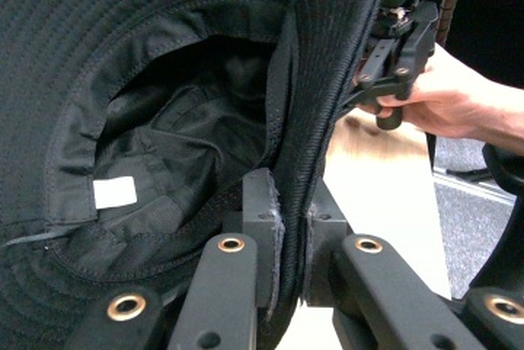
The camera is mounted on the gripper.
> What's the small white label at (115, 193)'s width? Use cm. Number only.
3
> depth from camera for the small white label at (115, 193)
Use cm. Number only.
24
